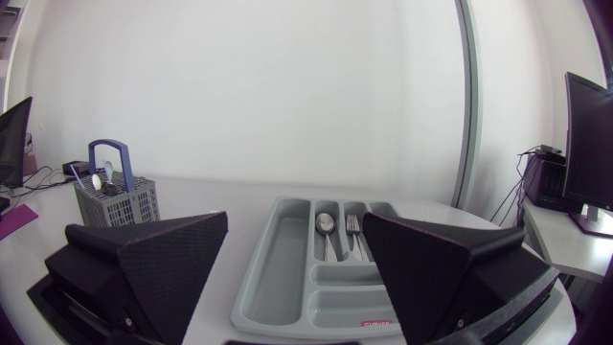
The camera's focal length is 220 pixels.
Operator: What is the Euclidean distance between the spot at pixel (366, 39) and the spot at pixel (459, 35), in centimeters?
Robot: About 50.1 cm.
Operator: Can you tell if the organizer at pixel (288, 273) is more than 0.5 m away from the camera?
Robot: no
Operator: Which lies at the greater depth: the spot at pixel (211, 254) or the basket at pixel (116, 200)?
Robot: It would be the basket at pixel (116, 200).
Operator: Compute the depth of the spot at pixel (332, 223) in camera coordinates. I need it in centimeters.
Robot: Roughly 48.0 cm.
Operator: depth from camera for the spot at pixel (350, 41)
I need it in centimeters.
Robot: About 71.1 cm.
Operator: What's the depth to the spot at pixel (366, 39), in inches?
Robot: Maybe 27.8 in.
